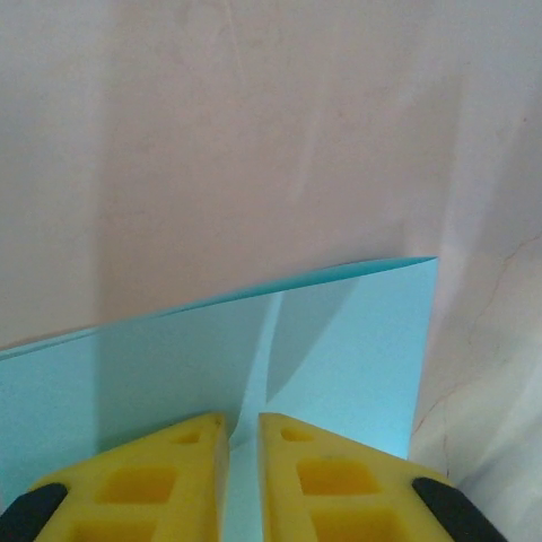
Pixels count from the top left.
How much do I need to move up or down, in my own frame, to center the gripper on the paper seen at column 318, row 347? Up 0.012 m
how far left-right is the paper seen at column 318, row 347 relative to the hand Right 0.018 m
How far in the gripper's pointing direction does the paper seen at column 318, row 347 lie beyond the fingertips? 0.015 m
